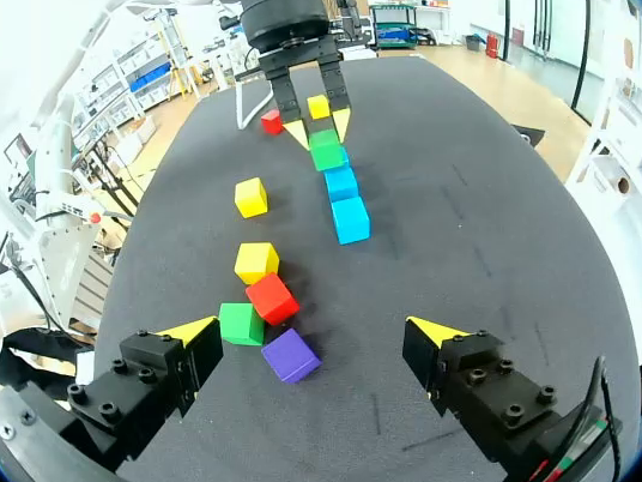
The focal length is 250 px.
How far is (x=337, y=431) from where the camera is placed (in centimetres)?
15.3

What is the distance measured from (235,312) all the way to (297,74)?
24.41 inches

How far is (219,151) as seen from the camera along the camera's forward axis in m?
0.396

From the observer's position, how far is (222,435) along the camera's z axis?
0.156 metres

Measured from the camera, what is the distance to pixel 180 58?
2856mm

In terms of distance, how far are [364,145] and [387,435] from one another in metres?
0.338

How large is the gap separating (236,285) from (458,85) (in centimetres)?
58.0

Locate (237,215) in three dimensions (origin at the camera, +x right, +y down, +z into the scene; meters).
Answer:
(-0.102, -0.031, 0.297)

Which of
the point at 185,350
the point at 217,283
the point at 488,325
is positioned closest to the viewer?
the point at 185,350

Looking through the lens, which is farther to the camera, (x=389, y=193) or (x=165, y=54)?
(x=165, y=54)

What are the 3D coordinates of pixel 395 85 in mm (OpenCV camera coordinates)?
(158, -325, 443)

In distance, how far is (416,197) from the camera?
266 mm

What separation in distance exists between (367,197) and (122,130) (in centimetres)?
476.4

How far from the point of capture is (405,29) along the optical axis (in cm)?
282.5

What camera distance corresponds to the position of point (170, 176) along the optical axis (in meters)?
0.387

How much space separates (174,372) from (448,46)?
196.72 inches

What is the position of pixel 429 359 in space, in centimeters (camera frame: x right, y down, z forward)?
(4.1, 4.5, 8.2)

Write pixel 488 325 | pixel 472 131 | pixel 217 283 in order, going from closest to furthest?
pixel 488 325 < pixel 217 283 < pixel 472 131

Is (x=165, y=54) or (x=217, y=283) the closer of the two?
(x=217, y=283)

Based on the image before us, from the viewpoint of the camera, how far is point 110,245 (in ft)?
5.070

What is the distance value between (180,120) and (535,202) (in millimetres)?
3402

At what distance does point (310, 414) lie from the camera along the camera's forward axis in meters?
0.164

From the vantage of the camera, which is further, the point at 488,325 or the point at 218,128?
the point at 218,128
